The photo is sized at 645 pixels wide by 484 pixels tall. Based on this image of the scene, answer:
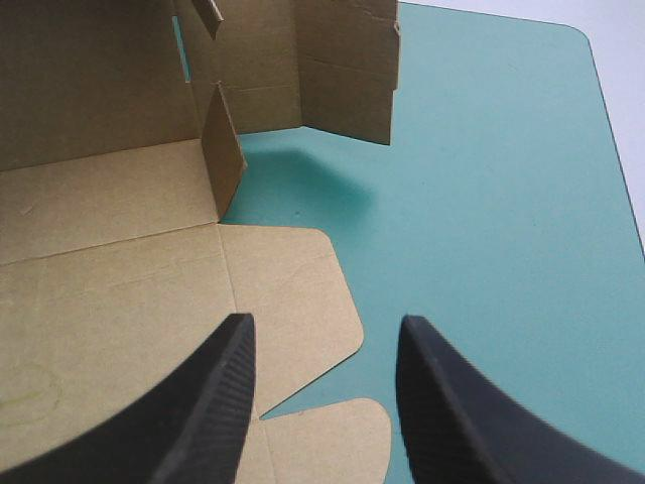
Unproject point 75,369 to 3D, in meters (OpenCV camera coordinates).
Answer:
(-0.178, 0.109, 0.363)

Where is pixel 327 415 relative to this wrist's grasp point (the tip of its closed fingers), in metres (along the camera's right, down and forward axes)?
(0.003, 0.112, 0.244)

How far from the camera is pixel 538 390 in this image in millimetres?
388

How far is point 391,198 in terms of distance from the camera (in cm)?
49.3

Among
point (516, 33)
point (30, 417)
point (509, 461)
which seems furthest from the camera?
point (516, 33)

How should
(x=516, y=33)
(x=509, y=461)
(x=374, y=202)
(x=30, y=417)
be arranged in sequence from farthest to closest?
1. (x=516, y=33)
2. (x=374, y=202)
3. (x=30, y=417)
4. (x=509, y=461)

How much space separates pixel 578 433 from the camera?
1.219ft

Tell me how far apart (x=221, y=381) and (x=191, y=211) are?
0.373 m

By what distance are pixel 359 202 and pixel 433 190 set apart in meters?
0.078

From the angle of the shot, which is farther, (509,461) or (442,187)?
(442,187)

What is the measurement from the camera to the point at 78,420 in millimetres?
343

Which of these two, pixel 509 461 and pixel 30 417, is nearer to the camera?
pixel 509 461

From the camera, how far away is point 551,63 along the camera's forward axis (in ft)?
2.039

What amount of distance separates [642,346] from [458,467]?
42.2 centimetres

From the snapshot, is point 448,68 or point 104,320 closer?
point 104,320

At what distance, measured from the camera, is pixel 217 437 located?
85 mm

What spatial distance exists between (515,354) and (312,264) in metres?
0.179

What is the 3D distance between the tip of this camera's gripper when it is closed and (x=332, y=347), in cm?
27.9

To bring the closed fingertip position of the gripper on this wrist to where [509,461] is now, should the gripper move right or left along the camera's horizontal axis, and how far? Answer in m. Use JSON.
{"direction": "right", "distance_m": 0.023}

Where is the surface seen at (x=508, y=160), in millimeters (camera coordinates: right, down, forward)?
(196, -61, 526)

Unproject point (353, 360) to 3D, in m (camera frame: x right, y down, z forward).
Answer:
(0.025, 0.111, 0.391)

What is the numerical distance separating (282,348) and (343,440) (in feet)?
0.258

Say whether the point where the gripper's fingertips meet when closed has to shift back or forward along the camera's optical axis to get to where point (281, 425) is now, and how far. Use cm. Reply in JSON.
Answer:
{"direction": "forward", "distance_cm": 23.6}

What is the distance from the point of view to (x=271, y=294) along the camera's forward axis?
40.6 centimetres

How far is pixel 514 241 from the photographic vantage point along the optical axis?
46.8 cm

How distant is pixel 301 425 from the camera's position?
1.181 feet

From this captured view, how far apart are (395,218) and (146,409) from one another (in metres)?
0.415
